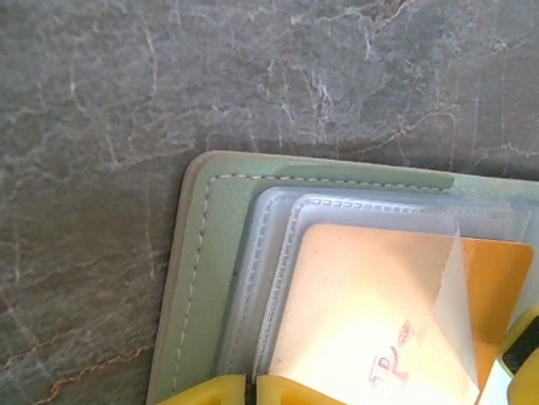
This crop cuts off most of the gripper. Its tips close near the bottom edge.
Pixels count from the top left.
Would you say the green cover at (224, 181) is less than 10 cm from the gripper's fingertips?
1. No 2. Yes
2.
